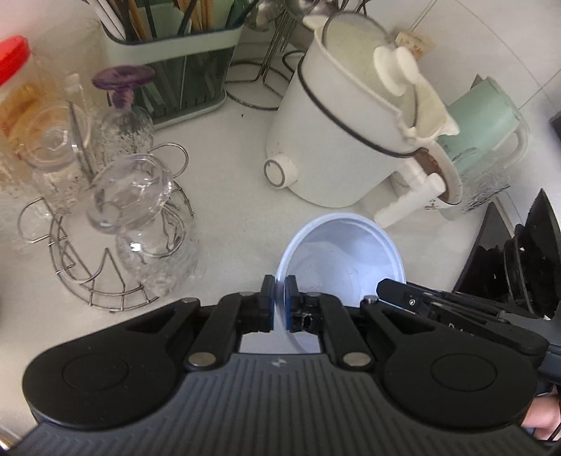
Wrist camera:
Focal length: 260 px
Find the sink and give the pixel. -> I can't spot any sink.
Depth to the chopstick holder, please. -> about 22.5 cm
